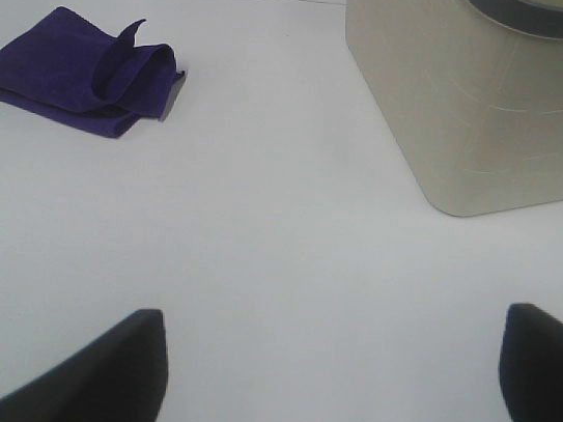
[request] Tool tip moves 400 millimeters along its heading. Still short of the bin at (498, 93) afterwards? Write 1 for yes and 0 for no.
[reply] 0
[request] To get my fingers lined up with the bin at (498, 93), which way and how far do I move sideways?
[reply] 114 millimeters to the right
